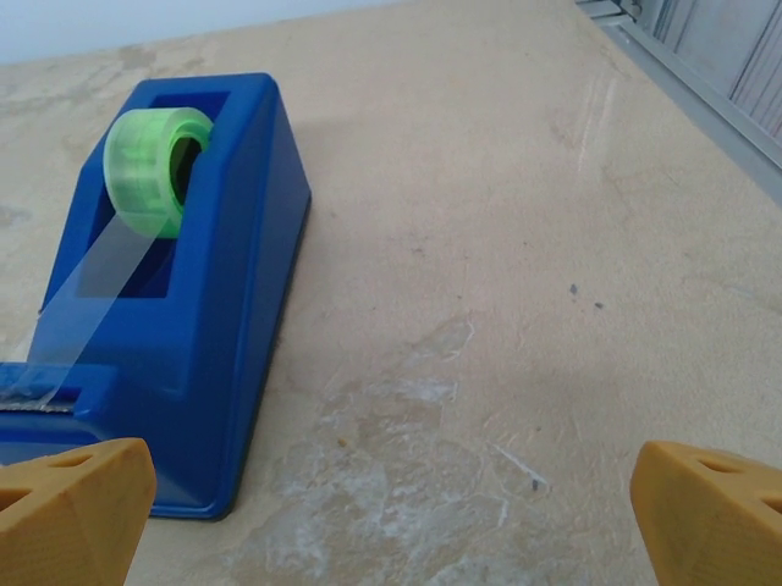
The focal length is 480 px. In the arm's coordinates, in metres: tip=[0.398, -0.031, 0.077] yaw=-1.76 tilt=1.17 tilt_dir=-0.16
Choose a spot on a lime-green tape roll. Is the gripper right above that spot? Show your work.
Lime-green tape roll: pixel (153, 145)
Where the gripper would land: (407, 542)
Error right in the picture ≈ -0.071 m
Error up in the picture ≈ 0.091 m
Picture right, in the arm's axes = (cos(yaw), sin(yaw)) = (cos(-1.76), sin(-1.76)) = (-0.188, -0.982)
Picture up, in the arm's axes = (-sin(yaw), cos(yaw)) = (0.982, -0.188)
Move = error right × picture right + error up × picture up = -0.071 × (-0.188, -0.982) + 0.091 × (0.982, -0.188) = (0.103, 0.053) m
New position = tip + move = (0.398, -0.031) + (0.103, 0.053) = (0.501, 0.022) m
Length of the move = √(0.103² + 0.053²) = 0.116 m
Lined up (within 0.02 m)? 0.116 ≥ 0.02, so no
